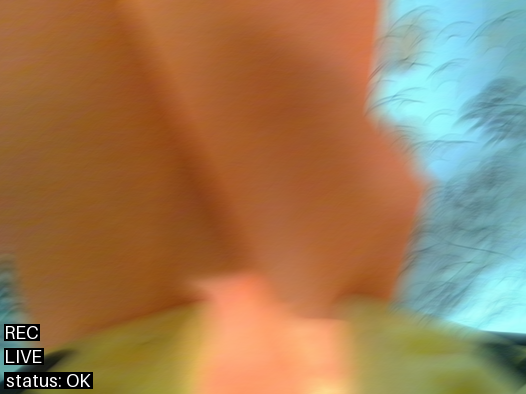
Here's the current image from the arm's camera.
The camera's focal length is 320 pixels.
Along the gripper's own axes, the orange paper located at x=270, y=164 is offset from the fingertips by 0.0 inches to the left, 1.7 inches up and 0.2 inches forward.
